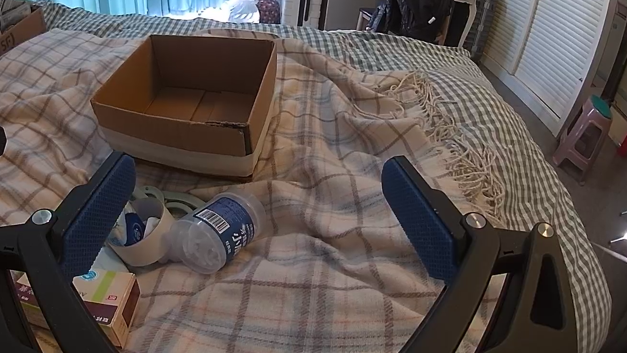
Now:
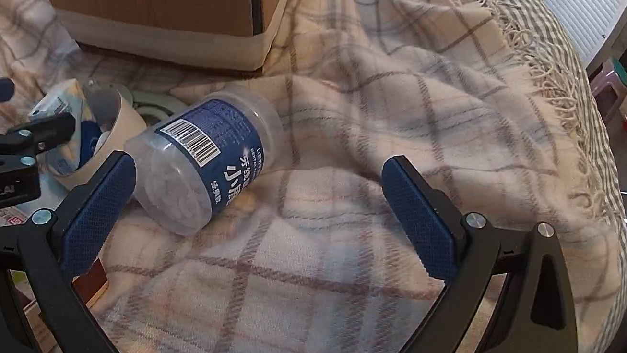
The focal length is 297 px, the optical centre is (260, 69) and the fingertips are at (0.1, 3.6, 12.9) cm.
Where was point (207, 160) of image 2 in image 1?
[222, 230]
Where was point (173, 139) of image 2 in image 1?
[202, 219]
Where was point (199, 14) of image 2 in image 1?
[211, 143]
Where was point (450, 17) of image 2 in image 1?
[384, 127]
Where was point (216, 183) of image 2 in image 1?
[228, 242]
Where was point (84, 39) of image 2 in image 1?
[121, 149]
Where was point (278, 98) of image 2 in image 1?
[263, 194]
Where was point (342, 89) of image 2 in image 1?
[304, 186]
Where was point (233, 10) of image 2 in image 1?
[233, 142]
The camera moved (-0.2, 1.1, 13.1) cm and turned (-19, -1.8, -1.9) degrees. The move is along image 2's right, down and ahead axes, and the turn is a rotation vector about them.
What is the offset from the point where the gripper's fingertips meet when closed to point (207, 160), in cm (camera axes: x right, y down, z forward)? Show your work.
Same point in image 1: (222, 230)
Lens distortion: too large to triangulate
Depth by eye ~ 13.9 cm
Right of the camera ~ -2.6 cm
Down from the camera ~ 4.5 cm
From the fingertips = (right, down, depth) - fingertips = (-2.6, 4.5, 13.9) - (0.1, 3.6, 12.9) = (-2.7, 0.9, 1.0) cm
Would the fingertips close on that exact spot? maybe
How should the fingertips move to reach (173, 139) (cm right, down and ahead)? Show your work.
Same point in image 1: (202, 219)
Lens distortion: too large to triangulate
Depth by eye ~ 13.8 cm
Right of the camera ~ -4.2 cm
Down from the camera ~ 3.4 cm
From the fingertips = (right, down, depth) - fingertips = (-4.2, 3.4, 13.8) - (0.1, 3.6, 12.9) = (-4.3, -0.2, 0.9) cm
Would the fingertips close on that exact spot? maybe
